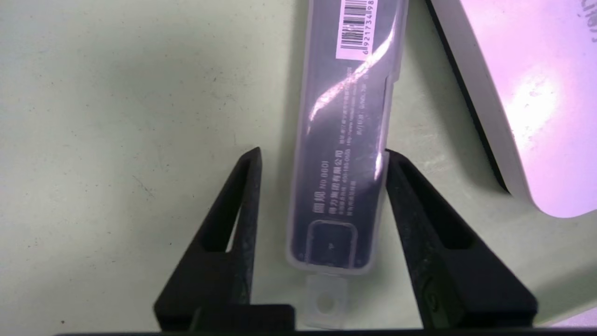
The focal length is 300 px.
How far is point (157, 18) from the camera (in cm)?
12.7
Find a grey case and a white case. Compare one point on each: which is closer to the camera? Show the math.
Grey case: pixel (343, 139), depth ≈ 11.3 cm
White case: pixel (537, 102), depth ≈ 9.2 cm
Comparison: 9.2 < 11.3
Closer: white case
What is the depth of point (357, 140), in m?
0.112
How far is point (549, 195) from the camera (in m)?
0.099
